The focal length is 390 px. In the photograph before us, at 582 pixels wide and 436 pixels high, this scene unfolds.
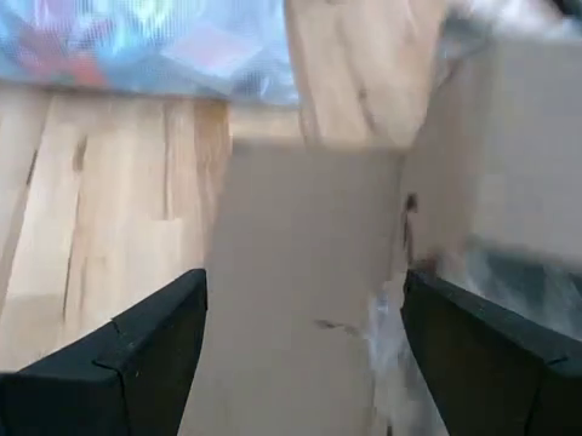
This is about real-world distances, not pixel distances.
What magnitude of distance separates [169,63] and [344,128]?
0.181 m

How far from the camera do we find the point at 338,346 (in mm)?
282

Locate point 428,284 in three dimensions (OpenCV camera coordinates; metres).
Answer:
(0.032, 0.016, 0.094)

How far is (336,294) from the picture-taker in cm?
30.1

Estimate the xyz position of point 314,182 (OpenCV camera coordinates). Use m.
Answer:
(0.020, -0.032, 0.352)

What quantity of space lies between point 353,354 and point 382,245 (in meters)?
0.091

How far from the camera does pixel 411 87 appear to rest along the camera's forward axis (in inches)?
16.46

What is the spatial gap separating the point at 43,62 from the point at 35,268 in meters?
0.218

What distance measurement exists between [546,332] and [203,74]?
374 millimetres

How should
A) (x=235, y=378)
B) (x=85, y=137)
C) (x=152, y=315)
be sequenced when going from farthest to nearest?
(x=85, y=137) → (x=235, y=378) → (x=152, y=315)

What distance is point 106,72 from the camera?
37.3cm

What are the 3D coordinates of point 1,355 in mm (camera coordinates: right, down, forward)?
(-203, 97, 263)

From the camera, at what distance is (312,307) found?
0.968ft

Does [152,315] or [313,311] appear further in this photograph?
[313,311]

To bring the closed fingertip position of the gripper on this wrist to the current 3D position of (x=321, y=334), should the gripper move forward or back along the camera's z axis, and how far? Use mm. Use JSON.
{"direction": "forward", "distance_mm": 175}

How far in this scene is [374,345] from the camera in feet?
0.930

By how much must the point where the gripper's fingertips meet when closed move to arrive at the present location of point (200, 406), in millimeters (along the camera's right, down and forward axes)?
(-64, 106, 147)

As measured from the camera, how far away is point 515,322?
7.3 cm

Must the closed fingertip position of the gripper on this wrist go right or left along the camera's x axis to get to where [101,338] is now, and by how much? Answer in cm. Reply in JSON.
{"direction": "left", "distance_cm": 3.6}

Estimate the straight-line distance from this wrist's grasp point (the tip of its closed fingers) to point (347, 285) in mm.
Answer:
202

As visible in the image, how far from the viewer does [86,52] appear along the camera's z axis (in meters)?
0.367

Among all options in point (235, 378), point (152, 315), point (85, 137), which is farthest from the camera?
point (85, 137)

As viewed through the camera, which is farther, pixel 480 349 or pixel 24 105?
pixel 24 105

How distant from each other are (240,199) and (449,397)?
0.271 m

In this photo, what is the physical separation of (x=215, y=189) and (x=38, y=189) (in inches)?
6.10

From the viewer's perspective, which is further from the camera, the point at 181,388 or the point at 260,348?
the point at 260,348

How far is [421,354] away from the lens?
9.6 centimetres
